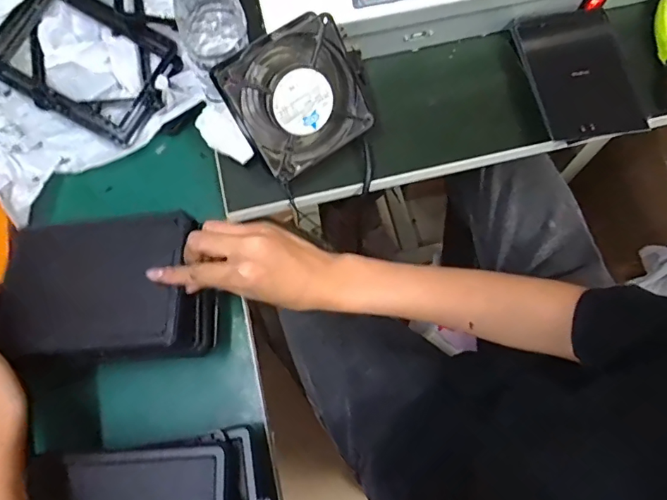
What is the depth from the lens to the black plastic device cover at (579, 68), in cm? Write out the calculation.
Edges: (554, 13), (600, 136)
Physical size parallel to the image plane ≈ 14.2 cm
Size in the image = sqrt((600 - 554)^2 + (136 - 13)^2) = 131 px
Focal length ≈ 480 px
Depth = focal length * physical size / size in the image = 480 * 14.2 / 131 = 52.0 cm
